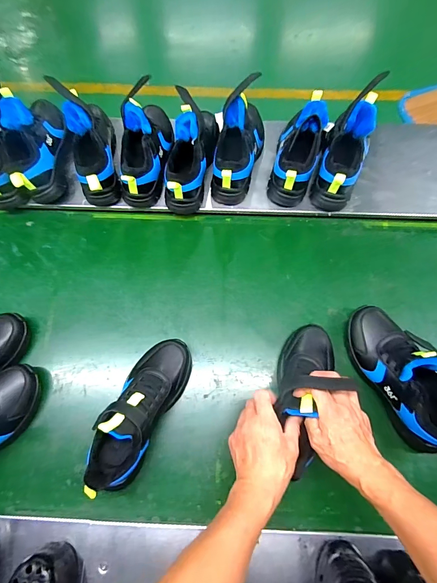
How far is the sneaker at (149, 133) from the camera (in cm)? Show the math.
Edge pixels: (148, 75), (144, 208)
Real span across the view ≈ 26.6 cm
Apparent span = sqrt((148 - 144)^2 + (208 - 75)^2) = 133 px
Focal length ≈ 320 px
Depth = focal length * real span / apparent span = 320 * 26.6 / 133 = 64.0 cm
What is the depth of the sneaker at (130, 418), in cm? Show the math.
Edge pixels: (177, 340), (88, 497)
Real span across the view ≈ 29.6 cm
Apparent span = sqrt((177 - 88)^2 + (497 - 340)^2) = 180 px
Depth = focal length * real span / apparent span = 320 * 29.6 / 180 = 52.6 cm
